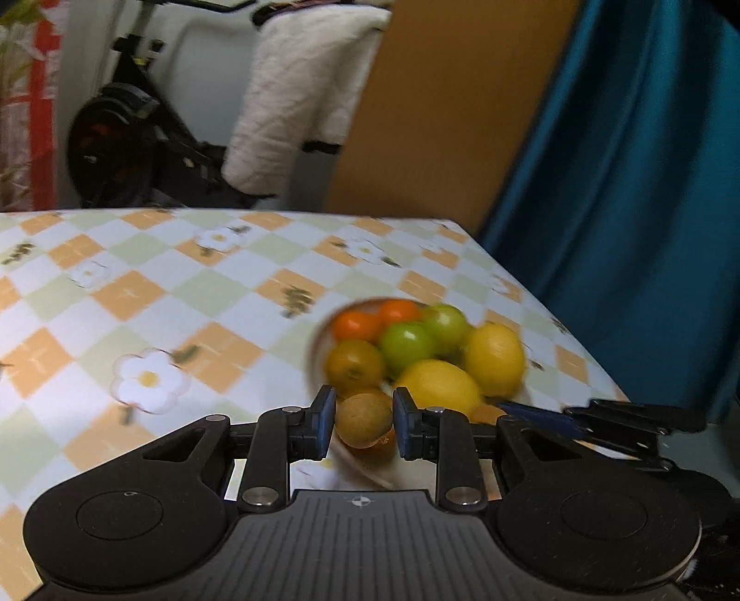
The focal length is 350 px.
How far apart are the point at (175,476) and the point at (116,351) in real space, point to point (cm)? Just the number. 21.3
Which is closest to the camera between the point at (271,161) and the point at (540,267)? point at (540,267)
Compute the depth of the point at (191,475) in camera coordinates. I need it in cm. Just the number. 6.3
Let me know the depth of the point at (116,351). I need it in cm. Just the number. 21.4
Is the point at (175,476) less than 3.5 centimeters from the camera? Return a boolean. false
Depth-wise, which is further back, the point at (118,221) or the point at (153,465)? point at (118,221)
